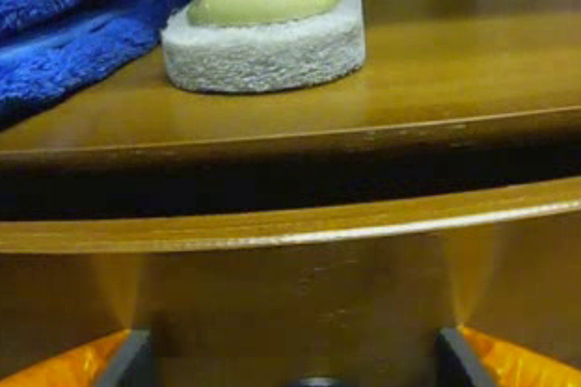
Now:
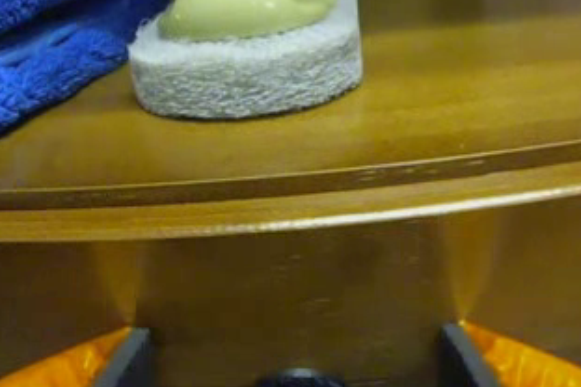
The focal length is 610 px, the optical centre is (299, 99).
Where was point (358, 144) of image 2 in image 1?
[361, 112]
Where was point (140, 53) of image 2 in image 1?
[173, 36]
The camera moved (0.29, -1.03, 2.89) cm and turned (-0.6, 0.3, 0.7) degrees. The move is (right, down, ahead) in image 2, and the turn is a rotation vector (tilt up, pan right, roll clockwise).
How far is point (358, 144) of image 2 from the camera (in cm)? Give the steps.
In image 1: (361, 112)
Lens distortion: too large to triangulate
Estimated depth ≈ 14.6 cm
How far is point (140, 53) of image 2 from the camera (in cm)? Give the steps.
In image 1: (173, 36)
Lens distortion: too large to triangulate
Estimated depth ≈ 17.7 cm
